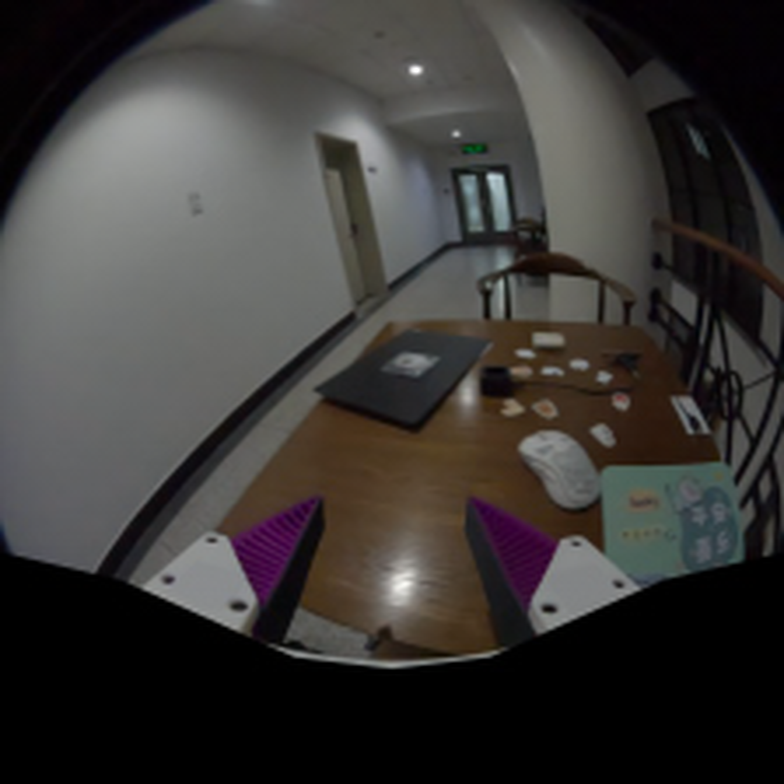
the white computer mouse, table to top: 4.3 cm.
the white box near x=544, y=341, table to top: 1.7 cm.
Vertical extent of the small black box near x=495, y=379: 2.9 cm.
